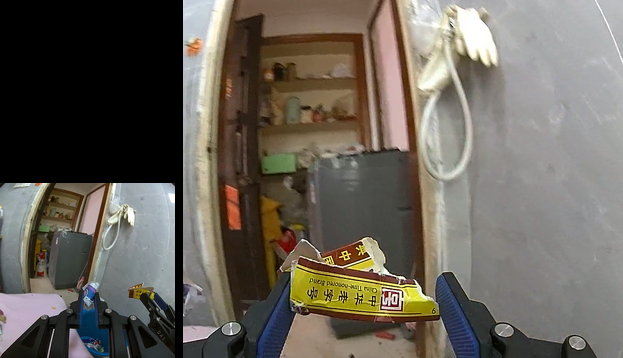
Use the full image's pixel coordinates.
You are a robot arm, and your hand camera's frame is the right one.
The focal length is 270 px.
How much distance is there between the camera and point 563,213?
1.663 ft

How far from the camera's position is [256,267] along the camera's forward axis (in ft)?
4.382

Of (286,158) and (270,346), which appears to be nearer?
(270,346)

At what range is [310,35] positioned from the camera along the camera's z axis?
1948mm

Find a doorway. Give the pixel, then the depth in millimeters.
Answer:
(319, 134), 2036 millimeters

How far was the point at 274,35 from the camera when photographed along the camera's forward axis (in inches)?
72.46

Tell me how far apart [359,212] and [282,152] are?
1101 millimetres

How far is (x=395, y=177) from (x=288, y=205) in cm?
83.6

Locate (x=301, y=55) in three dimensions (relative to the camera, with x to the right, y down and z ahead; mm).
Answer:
(-844, -1112, 2048)

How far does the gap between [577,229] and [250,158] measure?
1.587 m

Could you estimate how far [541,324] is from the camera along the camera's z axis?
0.526 metres

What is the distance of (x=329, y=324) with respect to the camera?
47.96 inches

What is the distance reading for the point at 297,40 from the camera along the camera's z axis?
190.2 cm

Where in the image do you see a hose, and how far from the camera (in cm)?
(454, 60), 74.3 cm

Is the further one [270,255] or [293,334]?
[270,255]

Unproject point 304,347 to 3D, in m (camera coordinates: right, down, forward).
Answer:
(-0.435, 0.771, 0.990)

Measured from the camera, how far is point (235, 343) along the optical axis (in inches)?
2.24

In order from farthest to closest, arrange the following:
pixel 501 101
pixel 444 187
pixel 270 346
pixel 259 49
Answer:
pixel 259 49, pixel 444 187, pixel 501 101, pixel 270 346

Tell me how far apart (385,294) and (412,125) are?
860 millimetres

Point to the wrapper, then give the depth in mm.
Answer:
[187, 286], 123 mm
